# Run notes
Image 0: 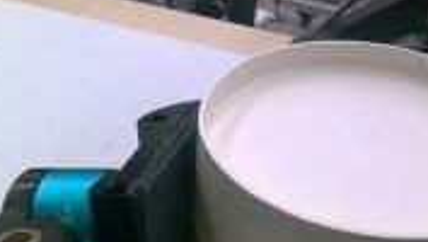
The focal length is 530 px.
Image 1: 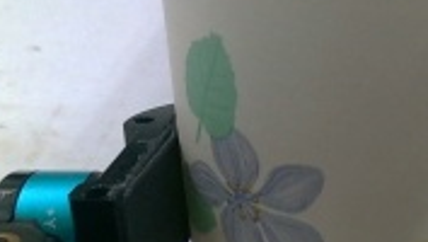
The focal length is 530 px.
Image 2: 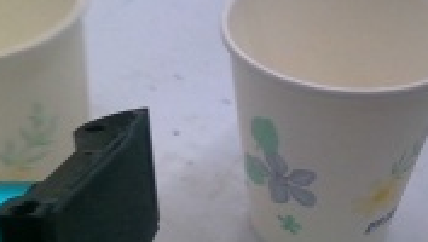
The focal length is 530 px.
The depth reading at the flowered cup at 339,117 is 12.8cm.
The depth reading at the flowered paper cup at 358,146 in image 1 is 6.1cm.
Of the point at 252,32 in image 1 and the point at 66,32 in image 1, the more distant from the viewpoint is the point at 66,32 in image 1.
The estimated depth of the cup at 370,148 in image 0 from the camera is 8.5cm.
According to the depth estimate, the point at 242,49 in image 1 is 6.4cm from the camera.
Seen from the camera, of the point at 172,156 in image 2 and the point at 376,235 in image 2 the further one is the point at 172,156 in image 2.
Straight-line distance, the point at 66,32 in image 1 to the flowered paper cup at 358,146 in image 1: 21.6cm.
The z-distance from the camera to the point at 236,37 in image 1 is 6.4cm.
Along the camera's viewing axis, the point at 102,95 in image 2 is 26.7cm out.
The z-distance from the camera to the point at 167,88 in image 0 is 42.6cm.
